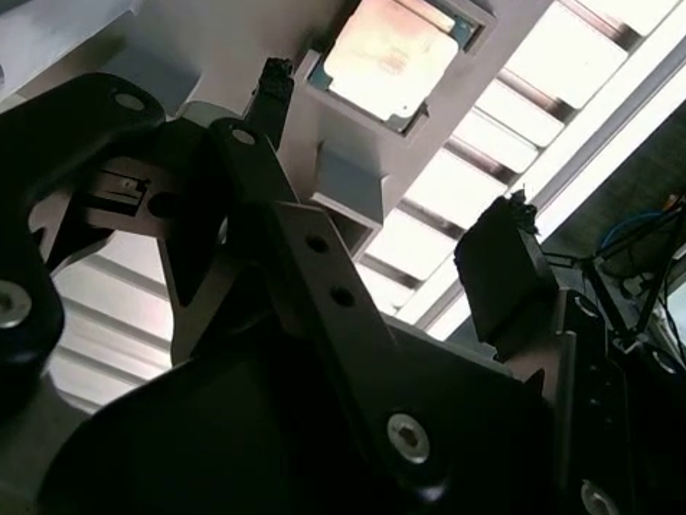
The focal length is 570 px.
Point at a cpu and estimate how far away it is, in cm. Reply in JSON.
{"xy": [394, 52], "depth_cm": 22.4}
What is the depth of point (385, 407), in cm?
6.6
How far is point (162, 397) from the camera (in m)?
0.063
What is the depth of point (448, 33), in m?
0.223
